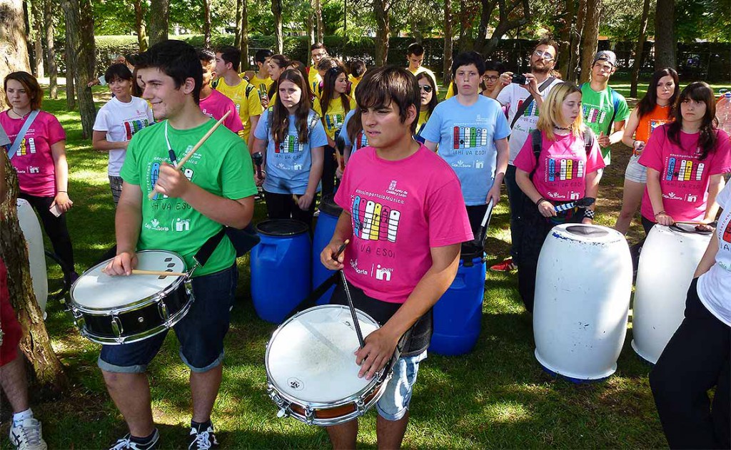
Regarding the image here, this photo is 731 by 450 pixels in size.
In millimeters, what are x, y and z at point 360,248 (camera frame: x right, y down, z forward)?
(-20, 102, 2326)

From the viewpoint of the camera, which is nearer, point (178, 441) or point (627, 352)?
point (178, 441)

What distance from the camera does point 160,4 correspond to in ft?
30.9

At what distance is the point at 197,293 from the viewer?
8.39ft

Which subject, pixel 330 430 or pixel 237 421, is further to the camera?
pixel 237 421

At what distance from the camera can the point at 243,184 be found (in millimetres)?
2461

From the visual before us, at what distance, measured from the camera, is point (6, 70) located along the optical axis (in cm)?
368

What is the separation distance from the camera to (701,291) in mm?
2295

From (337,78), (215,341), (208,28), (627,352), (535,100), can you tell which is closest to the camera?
(215,341)

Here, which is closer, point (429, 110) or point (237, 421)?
point (237, 421)

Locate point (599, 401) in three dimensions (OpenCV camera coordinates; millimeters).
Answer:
(1492, 1130, 3414)

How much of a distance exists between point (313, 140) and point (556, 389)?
2.73 meters

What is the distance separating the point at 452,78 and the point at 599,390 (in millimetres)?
2866

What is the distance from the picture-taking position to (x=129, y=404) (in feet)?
8.33

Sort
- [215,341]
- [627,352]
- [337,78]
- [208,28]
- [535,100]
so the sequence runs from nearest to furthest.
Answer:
[215,341] < [627,352] < [535,100] < [337,78] < [208,28]

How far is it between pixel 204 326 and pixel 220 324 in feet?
0.27

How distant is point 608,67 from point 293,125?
3.05 m

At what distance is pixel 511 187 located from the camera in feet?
16.8

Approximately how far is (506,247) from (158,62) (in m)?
4.61

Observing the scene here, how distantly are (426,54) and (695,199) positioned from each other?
3233cm

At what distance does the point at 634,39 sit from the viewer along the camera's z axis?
3397 centimetres

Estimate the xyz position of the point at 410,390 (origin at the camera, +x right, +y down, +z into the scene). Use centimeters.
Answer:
(20, 75, 243)

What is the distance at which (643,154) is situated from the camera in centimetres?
414
